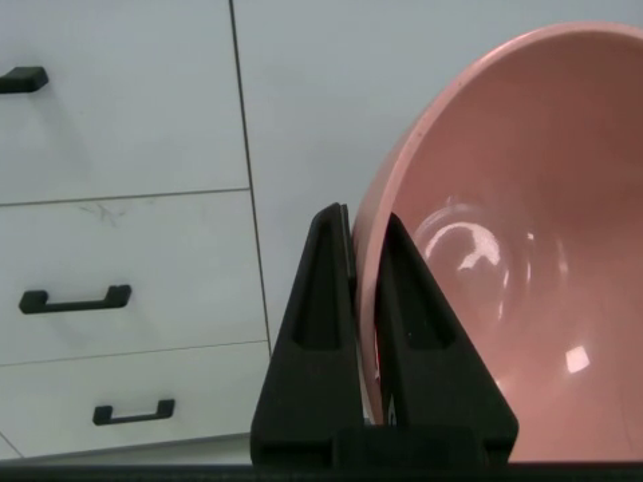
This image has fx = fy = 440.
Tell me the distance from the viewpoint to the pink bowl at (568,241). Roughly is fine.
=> about 178 millimetres
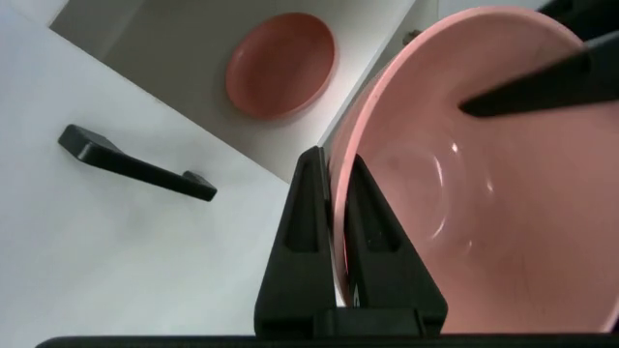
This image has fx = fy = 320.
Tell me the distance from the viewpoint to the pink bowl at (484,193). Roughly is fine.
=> about 185 millimetres
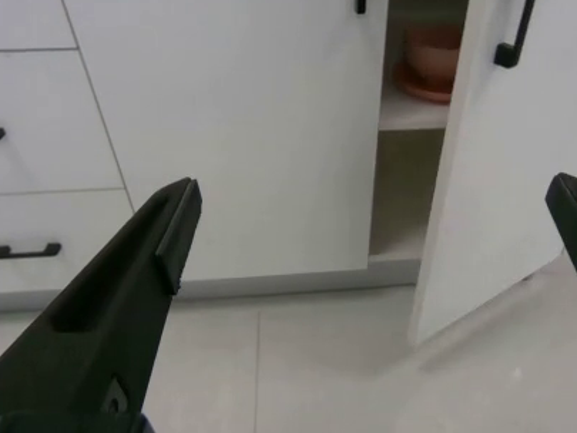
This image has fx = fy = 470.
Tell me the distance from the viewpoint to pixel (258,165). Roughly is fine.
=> about 729 millimetres
